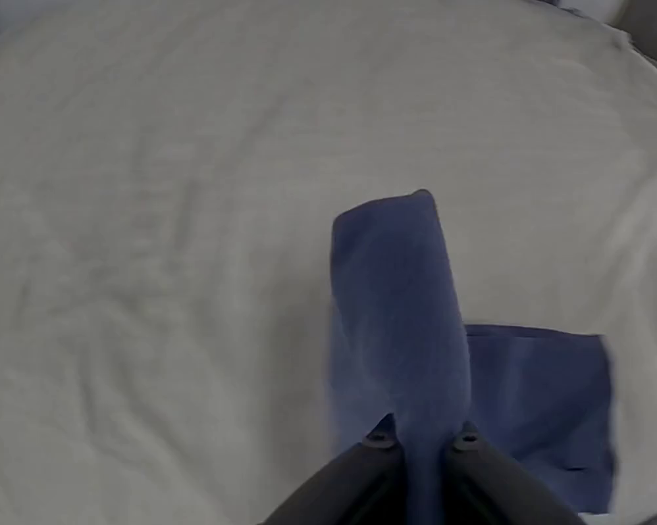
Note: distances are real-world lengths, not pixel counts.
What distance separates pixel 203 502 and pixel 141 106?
18.49 inches

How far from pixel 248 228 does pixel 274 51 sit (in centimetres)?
33.9

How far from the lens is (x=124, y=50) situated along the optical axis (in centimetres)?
56.0

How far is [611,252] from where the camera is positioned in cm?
34.4

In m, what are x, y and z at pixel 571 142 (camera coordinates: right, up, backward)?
(0.338, 0.176, -0.433)

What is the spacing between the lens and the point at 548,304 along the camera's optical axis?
320 millimetres

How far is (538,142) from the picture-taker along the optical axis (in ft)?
1.41

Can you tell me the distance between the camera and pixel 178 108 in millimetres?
453

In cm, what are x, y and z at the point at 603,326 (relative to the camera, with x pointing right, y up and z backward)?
(27.5, -6.9, -30.4)

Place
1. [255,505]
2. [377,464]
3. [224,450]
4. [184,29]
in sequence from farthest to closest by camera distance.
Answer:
[184,29] → [224,450] → [255,505] → [377,464]

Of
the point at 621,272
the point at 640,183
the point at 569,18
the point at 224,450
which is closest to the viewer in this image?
the point at 224,450

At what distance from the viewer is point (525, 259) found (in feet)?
1.13

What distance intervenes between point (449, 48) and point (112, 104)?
54.9 centimetres

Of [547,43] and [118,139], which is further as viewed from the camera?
[547,43]

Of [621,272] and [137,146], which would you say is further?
[137,146]

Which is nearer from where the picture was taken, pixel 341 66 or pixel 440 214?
pixel 440 214

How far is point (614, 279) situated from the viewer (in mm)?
327

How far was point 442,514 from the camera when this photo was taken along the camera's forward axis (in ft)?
0.26

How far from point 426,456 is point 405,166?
14.00 inches

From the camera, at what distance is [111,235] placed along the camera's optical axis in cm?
35.4

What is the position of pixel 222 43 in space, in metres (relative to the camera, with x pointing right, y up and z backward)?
(-0.196, 0.355, -0.548)

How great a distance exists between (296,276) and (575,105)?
1.726ft

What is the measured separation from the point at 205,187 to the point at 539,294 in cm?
36.1
